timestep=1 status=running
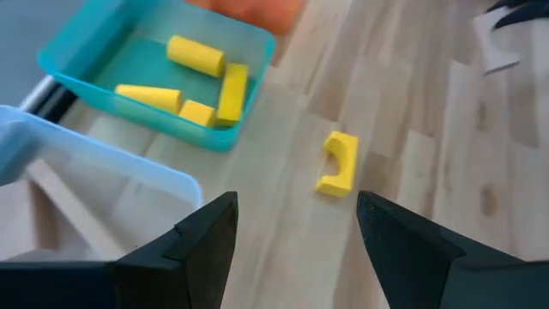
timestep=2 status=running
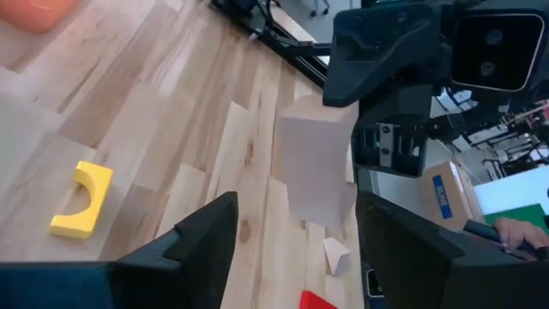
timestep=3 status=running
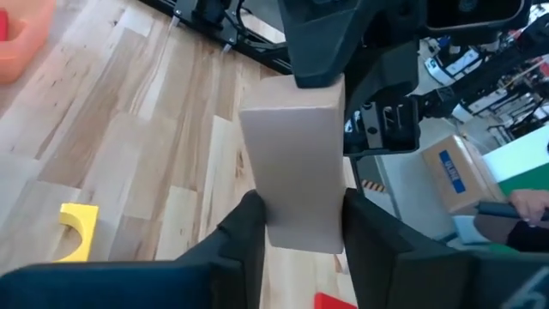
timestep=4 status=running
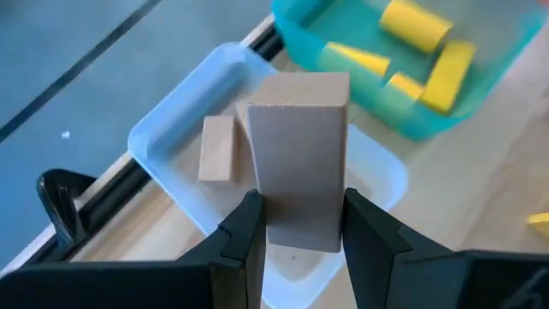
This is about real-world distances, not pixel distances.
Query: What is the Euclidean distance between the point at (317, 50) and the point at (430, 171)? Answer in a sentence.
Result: Taking depth into account, the point at (317, 50) and the point at (430, 171) are 14.2 cm apart.
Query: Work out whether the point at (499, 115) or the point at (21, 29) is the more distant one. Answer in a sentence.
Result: From the camera's viewpoint, the farther of the point at (499, 115) and the point at (21, 29) is the point at (21, 29).
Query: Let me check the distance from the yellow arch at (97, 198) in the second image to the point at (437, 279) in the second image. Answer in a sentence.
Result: Going straight from the yellow arch at (97, 198) in the second image to the point at (437, 279) in the second image covers 26.8 cm.
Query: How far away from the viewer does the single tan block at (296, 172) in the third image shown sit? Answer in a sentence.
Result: Seen from the camera, the single tan block at (296, 172) in the third image shown lies at a depth of 9.1 cm.
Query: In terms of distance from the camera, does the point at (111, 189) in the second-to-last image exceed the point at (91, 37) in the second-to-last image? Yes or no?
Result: No.
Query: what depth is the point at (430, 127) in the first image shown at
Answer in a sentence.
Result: Along the camera's viewing axis, the point at (430, 127) in the first image shown is 34.4 cm out.
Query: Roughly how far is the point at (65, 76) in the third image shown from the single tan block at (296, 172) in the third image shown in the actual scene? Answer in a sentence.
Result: The real-world distance between the point at (65, 76) in the third image shown and the single tan block at (296, 172) in the third image shown is approximately 38.1 cm.
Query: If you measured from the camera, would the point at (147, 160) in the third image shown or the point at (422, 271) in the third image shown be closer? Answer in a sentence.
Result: Out of the point at (147, 160) in the third image shown and the point at (422, 271) in the third image shown, closest to the camera is the point at (422, 271) in the third image shown.
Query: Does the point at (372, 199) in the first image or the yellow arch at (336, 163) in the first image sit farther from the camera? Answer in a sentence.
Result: When the point at (372, 199) in the first image and the yellow arch at (336, 163) in the first image are compared by camera distance, the farther is the yellow arch at (336, 163) in the first image.
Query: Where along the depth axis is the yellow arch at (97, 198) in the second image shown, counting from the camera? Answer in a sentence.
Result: The z-distance from the camera to the yellow arch at (97, 198) in the second image shown is 24.6 cm.
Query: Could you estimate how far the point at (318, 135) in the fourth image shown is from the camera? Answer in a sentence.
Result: The camera sees the point at (318, 135) in the fourth image shown at a depth of 7.7 cm.
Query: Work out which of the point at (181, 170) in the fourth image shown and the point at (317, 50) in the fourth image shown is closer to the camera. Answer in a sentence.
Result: Looking at the point at (181, 170) in the fourth image shown and the point at (317, 50) in the fourth image shown, what sits nearer the lens is the point at (317, 50) in the fourth image shown.
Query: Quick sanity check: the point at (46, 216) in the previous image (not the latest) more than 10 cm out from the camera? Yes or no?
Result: Yes.
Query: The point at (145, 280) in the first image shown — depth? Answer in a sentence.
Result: The point at (145, 280) in the first image shown appears at a camera distance of 4.4 cm.
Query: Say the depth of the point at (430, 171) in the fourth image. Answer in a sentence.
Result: The point at (430, 171) in the fourth image sits 23.9 cm from the camera.
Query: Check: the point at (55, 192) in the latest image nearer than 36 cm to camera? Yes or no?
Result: Yes.
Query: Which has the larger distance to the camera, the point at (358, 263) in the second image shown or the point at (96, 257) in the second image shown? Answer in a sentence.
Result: Comparing how far the point at (358, 263) in the second image shown and the point at (96, 257) in the second image shown are from the camera, the farther is the point at (358, 263) in the second image shown.
